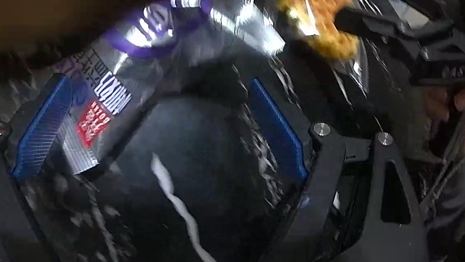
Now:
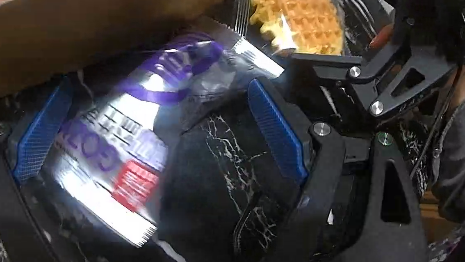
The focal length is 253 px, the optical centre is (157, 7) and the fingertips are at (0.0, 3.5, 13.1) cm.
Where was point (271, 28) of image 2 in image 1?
[298, 15]
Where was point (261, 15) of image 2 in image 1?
[289, 2]
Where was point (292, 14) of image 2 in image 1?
[316, 5]
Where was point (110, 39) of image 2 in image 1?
out of view
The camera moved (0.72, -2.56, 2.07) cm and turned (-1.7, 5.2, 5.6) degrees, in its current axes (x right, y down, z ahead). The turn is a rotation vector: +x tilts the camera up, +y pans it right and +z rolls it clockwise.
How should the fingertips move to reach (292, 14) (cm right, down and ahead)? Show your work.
Same point in image 1: (316, 5)
Lens distortion: too large to triangulate
Depth by eye: about 15.1 cm
Right of the camera: about 9.0 cm
Down from the camera: about 0.5 cm
From the fingertips = (right, down, depth) - fingertips = (9.0, 0.5, 15.1) - (0.0, 3.5, 13.1) = (9.0, -3.0, 2.0) cm
Between the fingers? no
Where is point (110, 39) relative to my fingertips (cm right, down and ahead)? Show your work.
Same point in image 1: out of view, so can't triangulate
Depth by eye: about 11.9 cm
Right of the camera = (x - centre x) * depth / focal length = (110 - 157) * 11.9 / 253 = -2.2 cm
Down from the camera = (y - centre y) * depth / focal length = (39 - 7) * 11.9 / 253 = 1.5 cm
From the fingertips = (right, down, depth) - fingertips = (-2.2, 1.5, 11.9) - (0.0, 3.5, 13.1) = (-2.2, -2.0, -1.2) cm
Between the fingers? no
